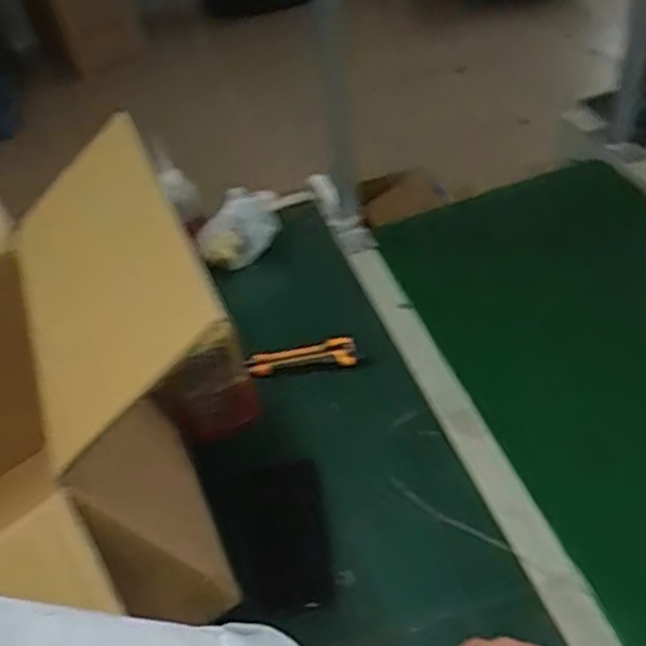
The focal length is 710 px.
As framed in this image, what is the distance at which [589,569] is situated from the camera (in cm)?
114.9

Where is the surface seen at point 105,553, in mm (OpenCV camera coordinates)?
(-158, 167, 504)

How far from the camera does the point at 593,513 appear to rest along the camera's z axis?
3.694ft

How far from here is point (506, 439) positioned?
1152mm

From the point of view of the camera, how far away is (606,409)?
111.3 cm

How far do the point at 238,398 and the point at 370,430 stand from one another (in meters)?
0.156

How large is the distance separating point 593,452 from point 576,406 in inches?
3.10

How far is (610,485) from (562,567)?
0.502m

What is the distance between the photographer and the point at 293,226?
1125mm

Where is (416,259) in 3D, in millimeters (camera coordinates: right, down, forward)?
(139, -95, 1077)

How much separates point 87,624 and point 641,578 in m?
1.028

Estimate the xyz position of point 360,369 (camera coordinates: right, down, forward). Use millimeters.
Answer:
(47, 57, 876)

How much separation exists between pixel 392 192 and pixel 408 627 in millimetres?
1269

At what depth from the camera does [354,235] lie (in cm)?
108.7

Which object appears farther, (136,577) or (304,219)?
(304,219)

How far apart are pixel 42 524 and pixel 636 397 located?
0.918 m

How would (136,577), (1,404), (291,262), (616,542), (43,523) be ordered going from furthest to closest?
(616,542)
(291,262)
(1,404)
(136,577)
(43,523)

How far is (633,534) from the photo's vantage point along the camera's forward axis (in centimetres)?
111.6

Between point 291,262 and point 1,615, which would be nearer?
point 1,615

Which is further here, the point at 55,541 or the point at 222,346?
the point at 222,346

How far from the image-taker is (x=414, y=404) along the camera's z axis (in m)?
0.822

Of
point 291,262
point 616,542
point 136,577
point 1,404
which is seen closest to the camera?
point 136,577

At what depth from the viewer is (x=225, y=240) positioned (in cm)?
102.0
